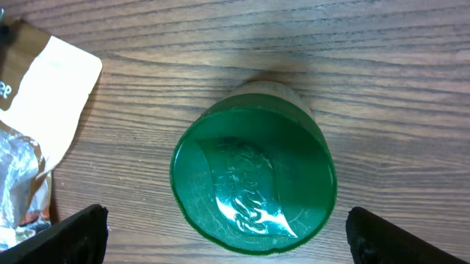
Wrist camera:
Q1. wrist view, fingers at the green-lidded jar, up or down?
A1. up

Q2. In the left-right direction, how far is the green-lidded jar from the fingers?
A2. 0.8 centimetres to the right

